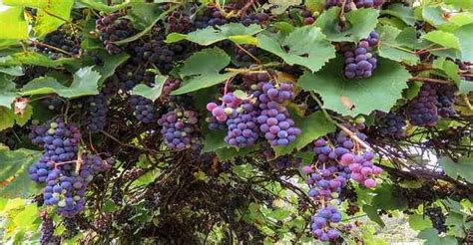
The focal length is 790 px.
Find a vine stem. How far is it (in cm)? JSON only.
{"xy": [340, 125], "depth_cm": 128.5}
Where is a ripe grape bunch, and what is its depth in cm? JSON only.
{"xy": [360, 57], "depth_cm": 126.4}
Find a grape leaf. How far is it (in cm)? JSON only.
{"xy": [357, 89], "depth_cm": 128.7}
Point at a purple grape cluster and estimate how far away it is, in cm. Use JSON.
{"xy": [72, 184], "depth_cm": 135.2}
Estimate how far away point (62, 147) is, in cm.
138.7
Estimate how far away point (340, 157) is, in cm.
123.5
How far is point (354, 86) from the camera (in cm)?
129.7
